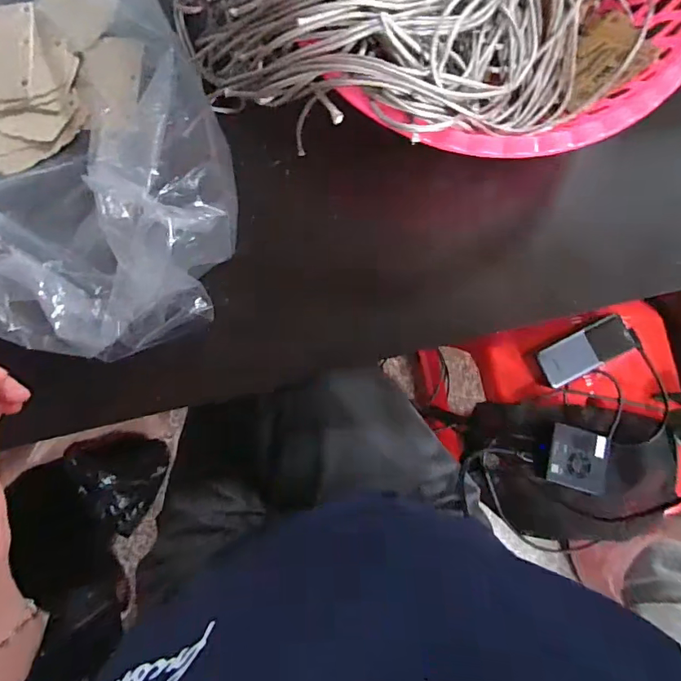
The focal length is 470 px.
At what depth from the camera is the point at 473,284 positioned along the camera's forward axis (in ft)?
1.353

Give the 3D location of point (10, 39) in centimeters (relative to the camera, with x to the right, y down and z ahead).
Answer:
(-27.3, -25.0, 36.1)

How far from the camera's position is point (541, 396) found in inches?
26.59

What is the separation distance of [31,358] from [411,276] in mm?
358

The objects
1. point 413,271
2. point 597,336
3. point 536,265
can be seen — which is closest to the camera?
point 536,265

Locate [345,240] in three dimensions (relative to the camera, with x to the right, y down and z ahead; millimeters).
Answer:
(5, -95, 425)

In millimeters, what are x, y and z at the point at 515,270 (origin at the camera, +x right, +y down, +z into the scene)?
(151, -62, 394)

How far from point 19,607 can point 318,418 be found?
0.257 meters

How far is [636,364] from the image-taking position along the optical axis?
684 millimetres

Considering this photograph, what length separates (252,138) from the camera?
0.378 m

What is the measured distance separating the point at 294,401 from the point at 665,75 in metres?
0.395

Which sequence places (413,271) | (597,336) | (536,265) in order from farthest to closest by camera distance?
(597,336)
(413,271)
(536,265)

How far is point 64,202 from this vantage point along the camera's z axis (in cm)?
38.3

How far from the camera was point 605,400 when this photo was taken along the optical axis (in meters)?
0.654

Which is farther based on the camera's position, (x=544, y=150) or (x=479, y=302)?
(x=479, y=302)

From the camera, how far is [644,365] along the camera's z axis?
2.204 feet

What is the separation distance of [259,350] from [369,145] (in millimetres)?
214

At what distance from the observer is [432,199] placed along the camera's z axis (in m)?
0.402

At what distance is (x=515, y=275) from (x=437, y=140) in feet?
0.531

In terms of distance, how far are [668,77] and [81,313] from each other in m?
0.447

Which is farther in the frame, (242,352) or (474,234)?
(242,352)

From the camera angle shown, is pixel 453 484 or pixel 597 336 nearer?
pixel 453 484

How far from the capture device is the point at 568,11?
0.995 ft
